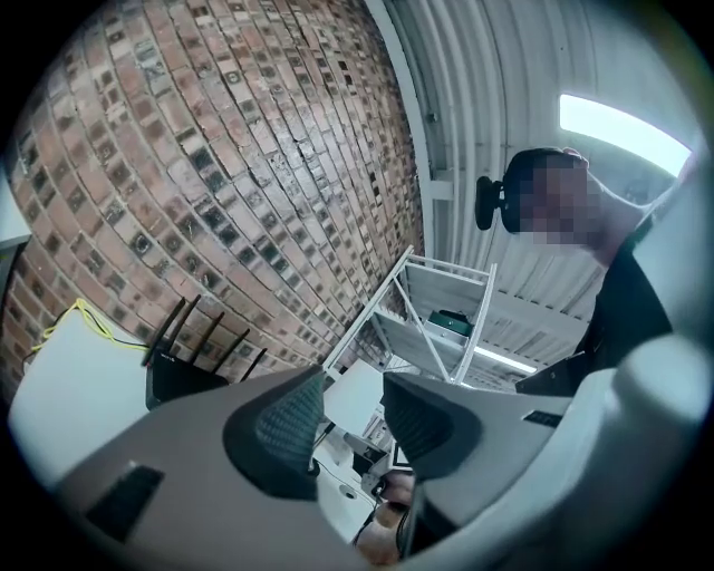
Prompt: At what distance from the camera does the surface at (447, 144) appear?
Response: That's 130.4 centimetres.

Prompt: whats closer to the camera the surface at (289, 170) or the surface at (231, 176)
Response: Pretty sure it's the surface at (231, 176).

Prompt: Distance of the surface at (231, 176) relative to the surface at (476, 381)?
Response: Best guess: 567.5 centimetres.

Prompt: distance camera the surface at (229, 356)
Response: I'd say 50.1 centimetres.

